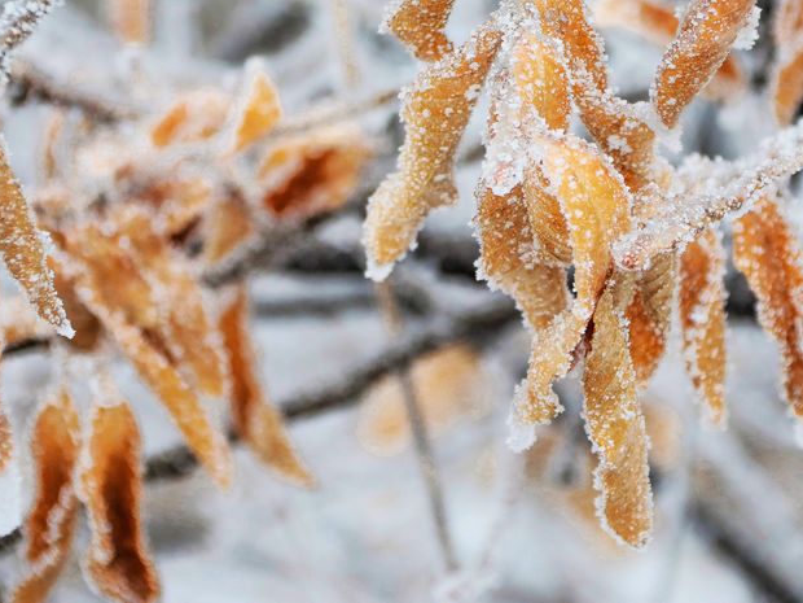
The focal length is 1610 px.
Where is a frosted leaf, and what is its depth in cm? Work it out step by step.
Pixel: (591, 262)
Edge pixels: (542, 423), (593, 151)
Apparent size = √((593 - 542)² + (423 - 151)²) = 277 px
Actual size ≈ 5.9 cm
Depth = focal length · actual size / apparent size = 1610 · 5.9 / 277 = 34.3 cm
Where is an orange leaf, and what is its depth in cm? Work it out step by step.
Pixel: (615, 420)
Edge pixels: (608, 283), (631, 545)
Apparent size = √((631 - 608)² + (545 - 283)²) = 263 px
Actual size ≈ 5.8 cm
Depth = focal length · actual size / apparent size = 1610 · 5.8 / 263 = 35.5 cm
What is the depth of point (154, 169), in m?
0.520
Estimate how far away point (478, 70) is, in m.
0.365
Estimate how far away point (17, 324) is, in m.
0.473
